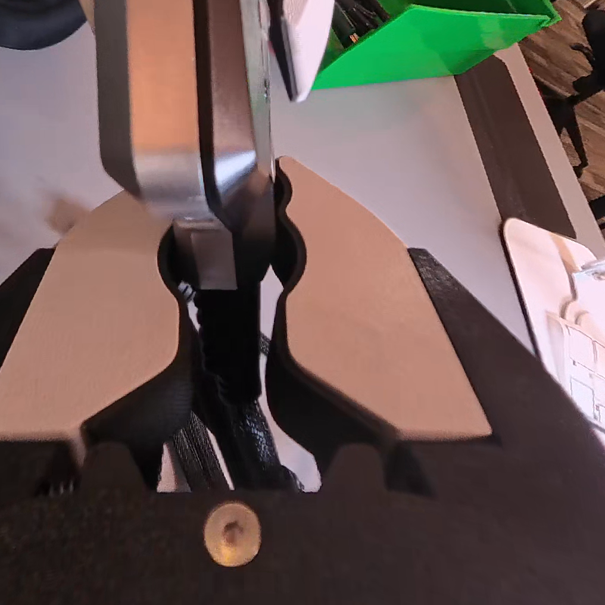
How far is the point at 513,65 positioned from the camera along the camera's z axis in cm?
63.1

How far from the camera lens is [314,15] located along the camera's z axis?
0.127 meters

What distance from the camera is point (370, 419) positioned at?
7.1 cm

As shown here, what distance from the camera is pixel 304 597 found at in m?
0.053

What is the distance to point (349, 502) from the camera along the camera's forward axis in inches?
2.34

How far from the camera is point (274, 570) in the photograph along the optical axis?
54 millimetres

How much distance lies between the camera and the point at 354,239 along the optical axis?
9.8cm
